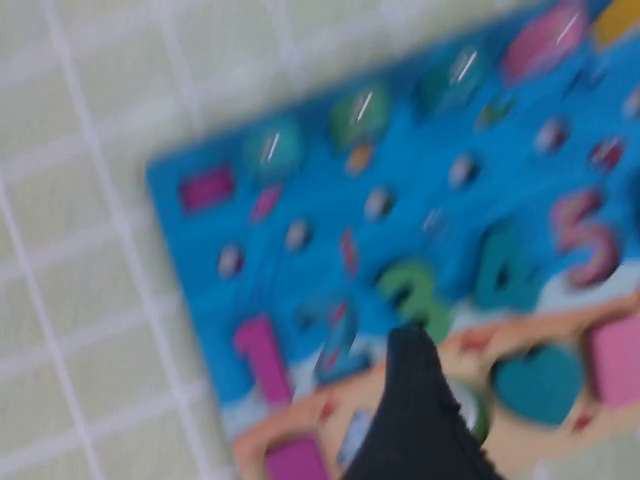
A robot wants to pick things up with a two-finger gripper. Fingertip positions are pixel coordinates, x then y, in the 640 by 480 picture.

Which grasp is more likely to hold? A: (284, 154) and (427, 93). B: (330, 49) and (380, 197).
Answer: B

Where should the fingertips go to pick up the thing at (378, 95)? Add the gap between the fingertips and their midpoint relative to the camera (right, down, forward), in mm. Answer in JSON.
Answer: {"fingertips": [[341, 77], [370, 169]], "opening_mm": 40, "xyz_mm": [15, -52, 259]}

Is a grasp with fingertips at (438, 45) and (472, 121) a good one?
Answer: Yes

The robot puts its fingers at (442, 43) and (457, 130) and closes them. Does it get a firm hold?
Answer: Yes

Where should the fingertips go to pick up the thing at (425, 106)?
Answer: [[431, 42], [460, 132]]

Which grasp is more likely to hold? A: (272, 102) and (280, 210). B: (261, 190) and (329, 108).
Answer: A

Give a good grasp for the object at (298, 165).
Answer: [[259, 110], [289, 203]]

